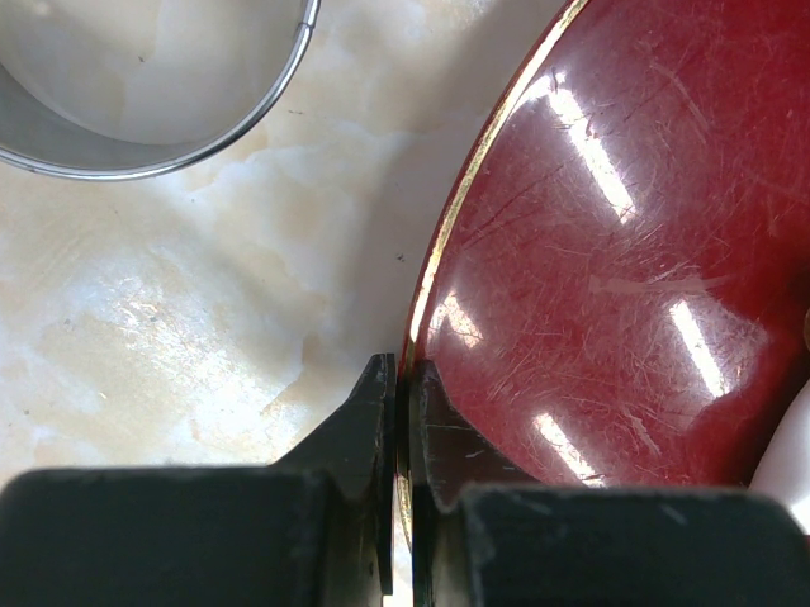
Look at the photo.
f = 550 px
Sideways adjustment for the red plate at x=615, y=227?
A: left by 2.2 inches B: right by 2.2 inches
B: right by 2.2 inches
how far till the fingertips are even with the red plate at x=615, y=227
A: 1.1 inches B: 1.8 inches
A: 1.1 inches
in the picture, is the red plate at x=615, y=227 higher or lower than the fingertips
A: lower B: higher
B: higher
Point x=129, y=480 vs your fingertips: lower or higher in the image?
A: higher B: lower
B: lower
